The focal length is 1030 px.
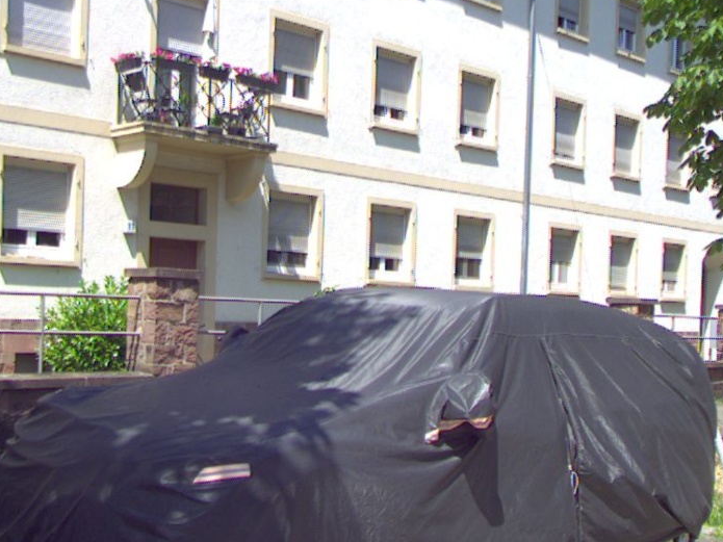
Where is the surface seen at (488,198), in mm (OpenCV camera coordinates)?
(2717, -1517, 23410)

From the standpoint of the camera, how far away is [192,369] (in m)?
5.41

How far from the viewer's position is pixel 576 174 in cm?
2602

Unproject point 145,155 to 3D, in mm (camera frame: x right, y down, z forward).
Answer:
(-3365, -1718, 15775)

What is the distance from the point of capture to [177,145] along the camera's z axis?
17.1 m

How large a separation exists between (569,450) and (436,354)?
3.18 feet

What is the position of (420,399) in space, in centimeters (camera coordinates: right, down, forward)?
(26, 56, 472)

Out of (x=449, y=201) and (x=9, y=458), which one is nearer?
(x=9, y=458)

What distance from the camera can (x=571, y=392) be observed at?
18.2 ft

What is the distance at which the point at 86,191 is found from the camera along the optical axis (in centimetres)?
1583

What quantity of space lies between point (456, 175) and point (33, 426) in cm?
1852

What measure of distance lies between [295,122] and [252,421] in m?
15.2

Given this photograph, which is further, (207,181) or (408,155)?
(408,155)

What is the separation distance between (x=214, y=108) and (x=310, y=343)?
1255 cm

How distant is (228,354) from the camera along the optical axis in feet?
18.5

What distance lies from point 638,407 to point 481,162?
17488 millimetres

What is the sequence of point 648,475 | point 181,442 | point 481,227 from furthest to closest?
point 481,227 → point 648,475 → point 181,442

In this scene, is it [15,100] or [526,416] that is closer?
[526,416]

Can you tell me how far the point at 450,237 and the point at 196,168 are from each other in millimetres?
6909

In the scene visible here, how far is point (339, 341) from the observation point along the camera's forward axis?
206 inches

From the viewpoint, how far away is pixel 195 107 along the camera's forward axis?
17585 millimetres

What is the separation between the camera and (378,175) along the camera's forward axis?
68.0 feet

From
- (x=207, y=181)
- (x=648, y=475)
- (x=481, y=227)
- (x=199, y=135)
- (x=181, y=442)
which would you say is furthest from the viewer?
(x=481, y=227)
